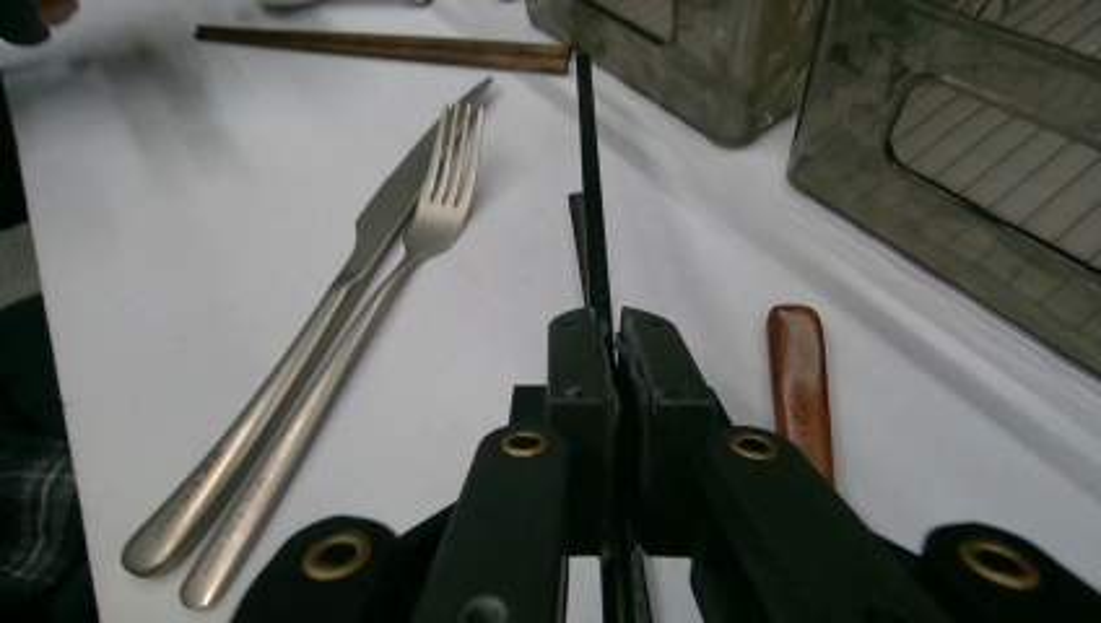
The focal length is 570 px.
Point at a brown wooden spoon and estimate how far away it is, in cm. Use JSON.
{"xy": [801, 380], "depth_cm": 15.9}
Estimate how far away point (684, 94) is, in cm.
22.3
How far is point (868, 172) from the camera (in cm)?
17.5
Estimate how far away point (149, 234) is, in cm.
25.8
